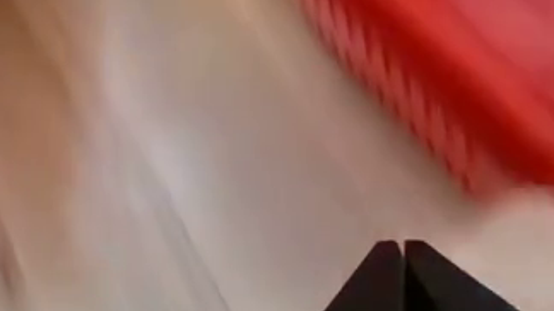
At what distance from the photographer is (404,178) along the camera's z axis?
6.16 inches

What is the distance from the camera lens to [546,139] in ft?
0.293

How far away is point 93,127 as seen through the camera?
0.178 m

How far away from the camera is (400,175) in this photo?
0.157 m

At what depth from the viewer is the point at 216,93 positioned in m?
0.178

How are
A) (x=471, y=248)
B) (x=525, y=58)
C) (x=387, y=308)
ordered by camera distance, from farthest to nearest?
1. (x=525, y=58)
2. (x=471, y=248)
3. (x=387, y=308)

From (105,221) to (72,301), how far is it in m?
0.023

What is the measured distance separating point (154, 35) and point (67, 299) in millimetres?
87

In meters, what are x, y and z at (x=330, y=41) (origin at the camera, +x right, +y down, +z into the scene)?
(0.017, -0.035, 0.174)

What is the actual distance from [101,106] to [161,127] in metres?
0.021

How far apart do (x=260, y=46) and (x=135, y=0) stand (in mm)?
48

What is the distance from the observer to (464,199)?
151 millimetres

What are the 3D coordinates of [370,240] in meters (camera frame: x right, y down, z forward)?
(0.026, 0.023, 0.150)

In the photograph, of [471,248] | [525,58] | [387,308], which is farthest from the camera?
[525,58]

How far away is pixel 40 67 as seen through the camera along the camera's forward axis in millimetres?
191

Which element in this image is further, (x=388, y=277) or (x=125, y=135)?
(x=125, y=135)

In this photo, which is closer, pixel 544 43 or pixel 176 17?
pixel 544 43

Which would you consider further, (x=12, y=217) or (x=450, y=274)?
(x=12, y=217)

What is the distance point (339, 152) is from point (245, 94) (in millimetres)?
36

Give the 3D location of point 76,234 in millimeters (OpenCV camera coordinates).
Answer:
(-55, 22, 163)

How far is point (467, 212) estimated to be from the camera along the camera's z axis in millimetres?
149

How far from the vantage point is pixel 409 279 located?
0.086m

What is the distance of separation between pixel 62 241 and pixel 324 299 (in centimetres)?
7.4
